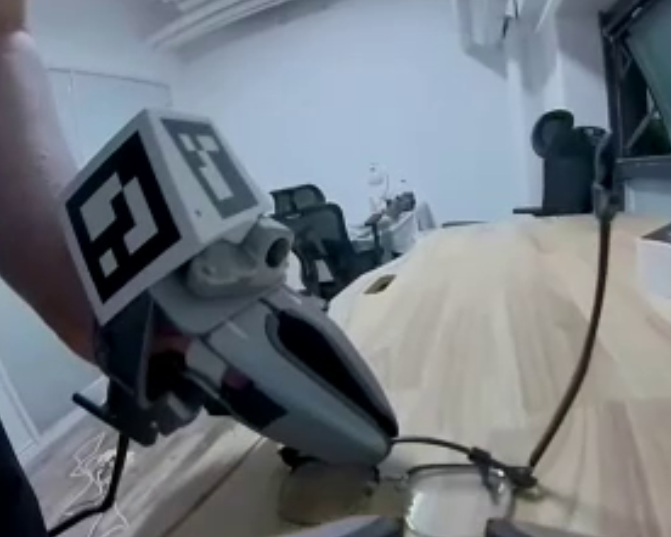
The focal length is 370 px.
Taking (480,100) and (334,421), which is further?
(480,100)

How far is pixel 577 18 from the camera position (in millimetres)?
1719

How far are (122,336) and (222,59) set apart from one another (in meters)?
4.230

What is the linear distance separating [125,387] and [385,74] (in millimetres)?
3526

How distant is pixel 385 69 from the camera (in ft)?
10.364

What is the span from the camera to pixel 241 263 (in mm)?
191

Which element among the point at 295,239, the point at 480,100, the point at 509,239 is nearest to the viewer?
the point at 509,239

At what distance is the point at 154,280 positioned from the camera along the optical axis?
0.146 metres

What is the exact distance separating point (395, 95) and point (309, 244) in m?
1.638

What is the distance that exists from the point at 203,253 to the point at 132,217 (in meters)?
0.035

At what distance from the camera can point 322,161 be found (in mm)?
3501

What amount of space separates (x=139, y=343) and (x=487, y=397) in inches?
8.34

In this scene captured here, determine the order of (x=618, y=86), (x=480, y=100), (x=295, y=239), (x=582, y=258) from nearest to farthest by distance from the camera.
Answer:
1. (x=582, y=258)
2. (x=618, y=86)
3. (x=295, y=239)
4. (x=480, y=100)

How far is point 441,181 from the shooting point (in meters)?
3.167

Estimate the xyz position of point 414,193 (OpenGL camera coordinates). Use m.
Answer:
(0.686, 0.691, -3.269)

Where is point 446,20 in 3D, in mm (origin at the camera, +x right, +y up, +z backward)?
(831, 2205, -2898)

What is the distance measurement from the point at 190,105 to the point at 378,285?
397.7 centimetres

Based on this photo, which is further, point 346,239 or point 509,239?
point 346,239

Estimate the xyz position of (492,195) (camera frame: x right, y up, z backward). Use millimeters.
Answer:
(1342, 683, -3041)

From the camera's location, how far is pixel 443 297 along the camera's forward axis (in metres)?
0.475

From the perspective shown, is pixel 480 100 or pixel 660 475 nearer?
pixel 660 475

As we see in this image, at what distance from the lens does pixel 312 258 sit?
102.99 inches

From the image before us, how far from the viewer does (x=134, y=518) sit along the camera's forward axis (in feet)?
0.656
